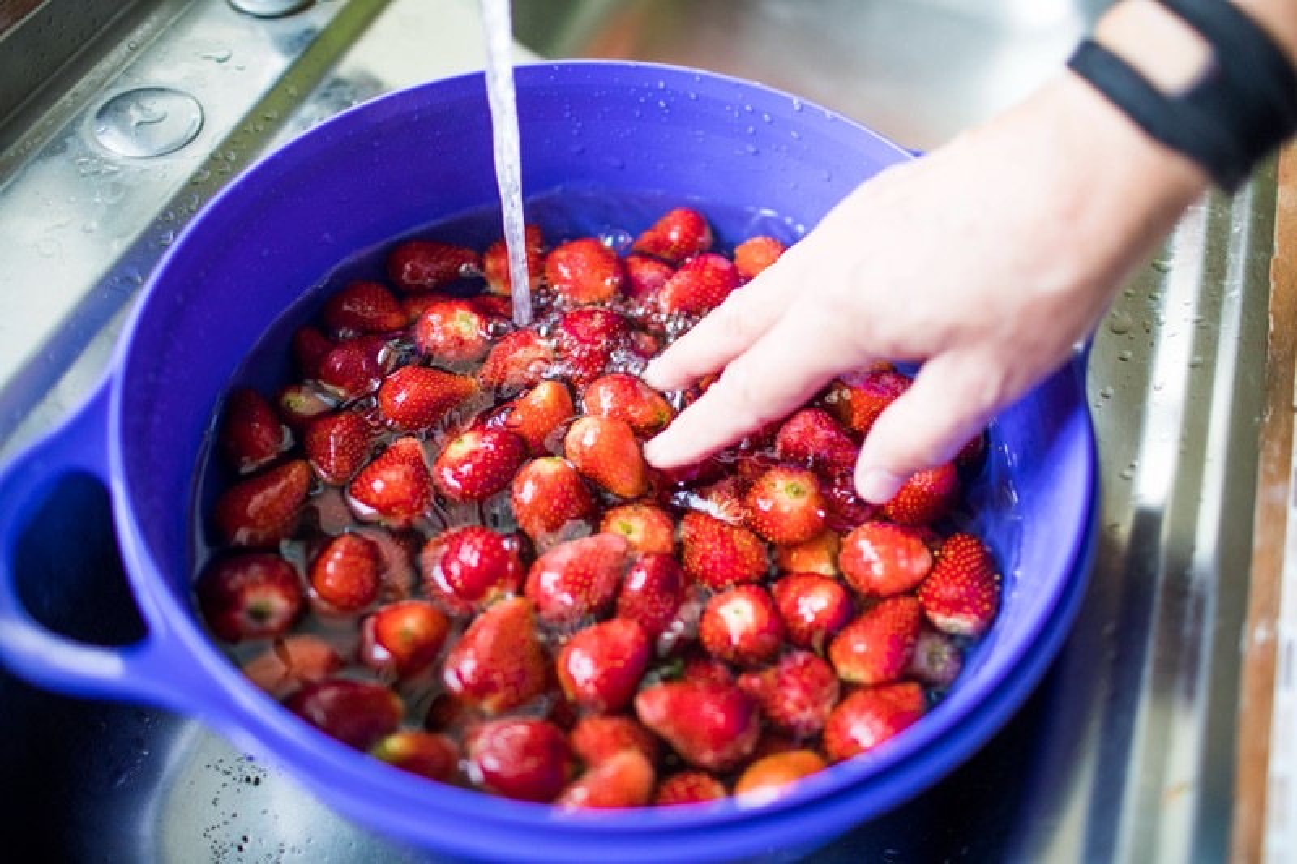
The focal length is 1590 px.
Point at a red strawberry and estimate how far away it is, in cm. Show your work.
Pixel: (702, 722)
Endpoints: (636, 697), (756, 741)
Span in the image = sqrt((756 - 636)^2 + (741 - 697)^2) = 128 px
Physical span ≈ 3.7 cm
Depth = focal length * physical span / span in the image = 1590 * 3.7 / 128 = 46.0 cm
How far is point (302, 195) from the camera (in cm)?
54.5
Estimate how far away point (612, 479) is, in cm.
52.4
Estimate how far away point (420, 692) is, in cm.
47.1
